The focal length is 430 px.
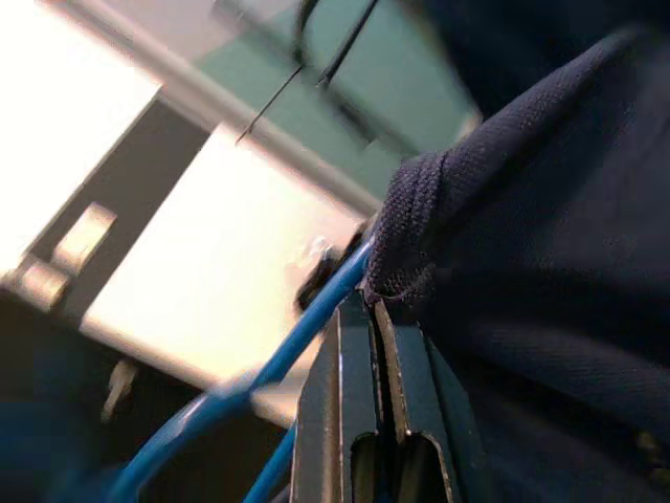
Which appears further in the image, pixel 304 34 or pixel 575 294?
pixel 304 34

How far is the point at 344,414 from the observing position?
6.6cm

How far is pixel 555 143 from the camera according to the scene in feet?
0.297

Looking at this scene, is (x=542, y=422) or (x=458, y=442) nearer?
(x=458, y=442)

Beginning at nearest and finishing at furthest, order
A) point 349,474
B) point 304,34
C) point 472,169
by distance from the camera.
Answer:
point 349,474 → point 472,169 → point 304,34

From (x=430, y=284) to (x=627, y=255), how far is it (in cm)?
5.4

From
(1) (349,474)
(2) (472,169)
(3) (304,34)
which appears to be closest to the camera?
(1) (349,474)

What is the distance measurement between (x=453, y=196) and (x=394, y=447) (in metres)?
0.050

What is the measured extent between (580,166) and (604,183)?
0.50 inches

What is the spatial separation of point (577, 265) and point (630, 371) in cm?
2.5

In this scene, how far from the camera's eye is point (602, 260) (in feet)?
0.342

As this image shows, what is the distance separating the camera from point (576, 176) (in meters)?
0.097

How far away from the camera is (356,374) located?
0.072 meters

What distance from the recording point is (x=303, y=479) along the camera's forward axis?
0.061 m

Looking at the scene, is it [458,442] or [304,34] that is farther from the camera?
[304,34]

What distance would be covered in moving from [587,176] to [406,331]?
2.44 inches

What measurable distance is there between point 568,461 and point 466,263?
5.3 cm

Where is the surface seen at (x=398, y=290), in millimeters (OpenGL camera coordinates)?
(14, -10, -94)

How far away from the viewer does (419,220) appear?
0.088m

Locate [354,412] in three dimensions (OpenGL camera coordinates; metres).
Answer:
(0.003, -0.026, -0.066)

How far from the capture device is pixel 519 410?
0.333ft

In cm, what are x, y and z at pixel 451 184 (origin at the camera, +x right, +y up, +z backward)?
(2.4, 1.3, -8.7)

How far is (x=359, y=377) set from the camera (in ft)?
0.233
